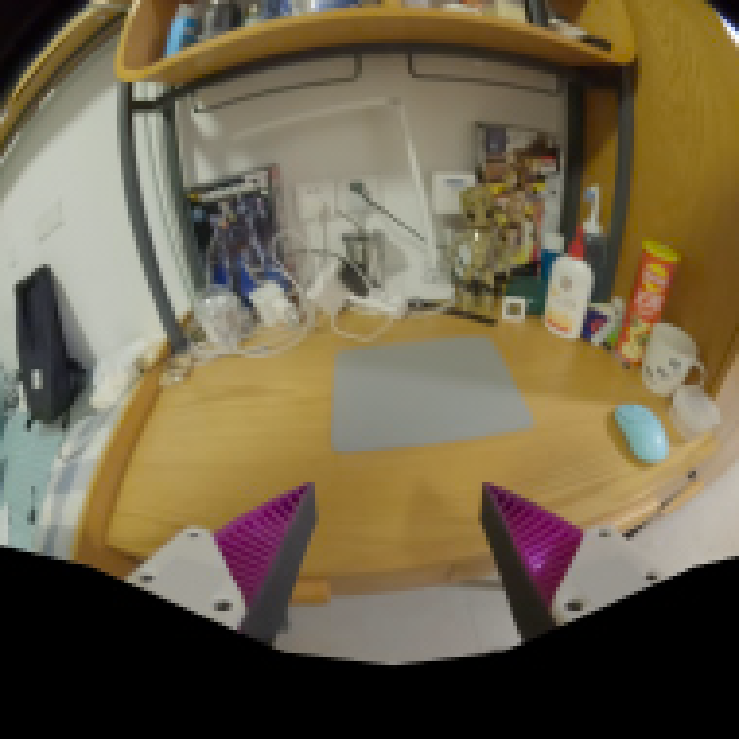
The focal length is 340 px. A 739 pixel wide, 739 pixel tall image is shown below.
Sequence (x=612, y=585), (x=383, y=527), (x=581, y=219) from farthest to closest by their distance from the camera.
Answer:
(x=581, y=219) → (x=383, y=527) → (x=612, y=585)

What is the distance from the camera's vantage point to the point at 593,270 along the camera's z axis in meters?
0.550

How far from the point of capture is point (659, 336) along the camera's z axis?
1.338 feet

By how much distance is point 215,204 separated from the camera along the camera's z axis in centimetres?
56.6

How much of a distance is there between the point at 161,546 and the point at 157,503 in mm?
67

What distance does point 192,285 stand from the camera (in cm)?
73.2

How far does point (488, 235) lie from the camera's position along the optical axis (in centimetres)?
60.4

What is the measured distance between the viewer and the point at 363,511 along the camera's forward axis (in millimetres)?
347

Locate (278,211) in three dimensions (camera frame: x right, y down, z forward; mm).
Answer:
(-187, -310, 610)

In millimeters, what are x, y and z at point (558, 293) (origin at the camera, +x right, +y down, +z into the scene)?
(321, -129, 508)

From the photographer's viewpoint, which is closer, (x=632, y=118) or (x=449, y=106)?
(x=632, y=118)

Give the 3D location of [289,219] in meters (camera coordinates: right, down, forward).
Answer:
(-0.178, -0.323, 0.679)

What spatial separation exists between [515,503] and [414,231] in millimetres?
609

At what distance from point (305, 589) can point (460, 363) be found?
389 millimetres

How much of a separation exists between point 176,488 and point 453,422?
0.382 metres

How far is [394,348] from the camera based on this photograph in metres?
0.565

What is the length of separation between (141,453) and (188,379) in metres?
0.175

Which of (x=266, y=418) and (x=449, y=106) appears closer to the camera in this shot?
(x=266, y=418)

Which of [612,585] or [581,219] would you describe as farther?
[581,219]

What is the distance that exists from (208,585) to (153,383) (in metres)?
0.581

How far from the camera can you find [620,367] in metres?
0.465

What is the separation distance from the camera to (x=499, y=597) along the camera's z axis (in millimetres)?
830

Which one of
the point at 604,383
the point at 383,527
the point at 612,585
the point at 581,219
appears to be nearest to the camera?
the point at 612,585
